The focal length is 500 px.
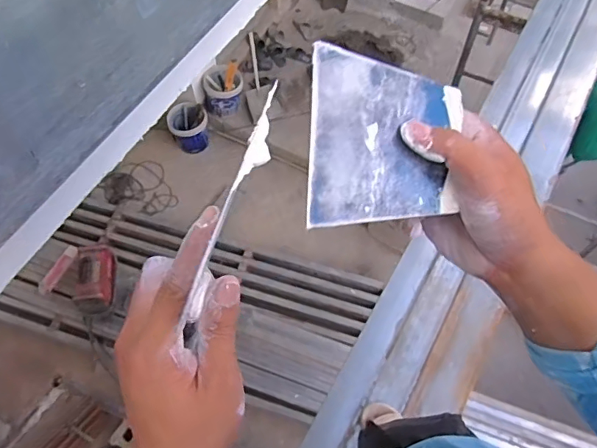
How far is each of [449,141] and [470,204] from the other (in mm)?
40

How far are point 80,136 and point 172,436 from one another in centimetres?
17.6

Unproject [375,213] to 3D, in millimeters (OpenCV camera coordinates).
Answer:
(46, -6, 297)

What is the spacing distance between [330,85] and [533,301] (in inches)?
7.73

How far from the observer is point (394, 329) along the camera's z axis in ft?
5.194

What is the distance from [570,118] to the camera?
203.1 cm

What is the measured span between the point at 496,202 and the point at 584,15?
255.7 cm

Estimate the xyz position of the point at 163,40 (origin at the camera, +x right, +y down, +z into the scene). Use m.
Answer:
(-0.086, -0.116, 0.317)

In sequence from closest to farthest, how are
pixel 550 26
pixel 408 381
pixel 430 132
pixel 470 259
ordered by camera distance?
pixel 430 132 < pixel 470 259 < pixel 408 381 < pixel 550 26

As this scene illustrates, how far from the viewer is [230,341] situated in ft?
0.953

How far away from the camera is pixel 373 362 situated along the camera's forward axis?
1.588 meters

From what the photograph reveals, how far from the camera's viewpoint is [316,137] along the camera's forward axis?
0.292 meters

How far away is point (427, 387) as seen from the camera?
1517 millimetres

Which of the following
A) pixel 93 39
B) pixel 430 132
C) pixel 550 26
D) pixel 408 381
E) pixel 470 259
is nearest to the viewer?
pixel 93 39

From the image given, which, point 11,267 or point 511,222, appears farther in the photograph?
point 11,267

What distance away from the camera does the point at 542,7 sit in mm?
2462

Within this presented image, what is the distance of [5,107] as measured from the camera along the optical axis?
238 millimetres

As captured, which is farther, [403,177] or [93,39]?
[403,177]

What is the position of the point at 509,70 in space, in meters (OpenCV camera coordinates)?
(0.883, -0.644, 2.090)

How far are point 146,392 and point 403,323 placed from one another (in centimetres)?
139.2

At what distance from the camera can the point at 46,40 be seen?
0.242 metres

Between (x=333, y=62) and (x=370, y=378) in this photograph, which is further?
(x=370, y=378)

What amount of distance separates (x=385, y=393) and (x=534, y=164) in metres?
1.059
